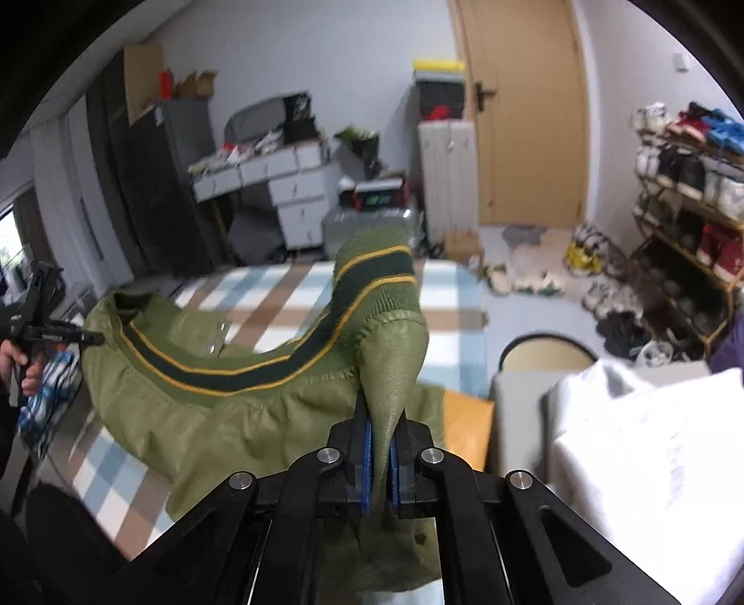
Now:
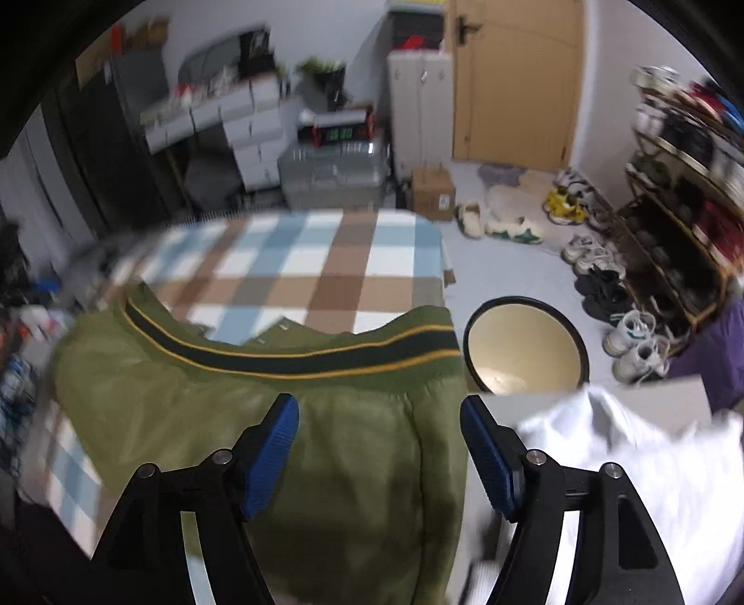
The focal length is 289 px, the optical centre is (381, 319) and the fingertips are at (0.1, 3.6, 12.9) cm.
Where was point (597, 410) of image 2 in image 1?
[610, 377]
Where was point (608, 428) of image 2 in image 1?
[620, 389]
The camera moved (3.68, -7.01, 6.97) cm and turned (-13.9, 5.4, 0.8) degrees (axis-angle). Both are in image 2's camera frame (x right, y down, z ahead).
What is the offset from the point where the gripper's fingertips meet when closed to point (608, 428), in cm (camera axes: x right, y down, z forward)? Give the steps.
Match in image 1: (620, 389)
Lens distortion: too large to triangulate
Estimated depth ≈ 15.1 cm
Right of the camera ≈ 16.7 cm
Down from the camera ≈ 8.0 cm
Offset = (right, down, depth) − fingertips = (16.7, 8.0, 15.1) − (0.1, 3.6, 12.9) = (16.6, 4.4, 2.2) cm
Between the fingers? no
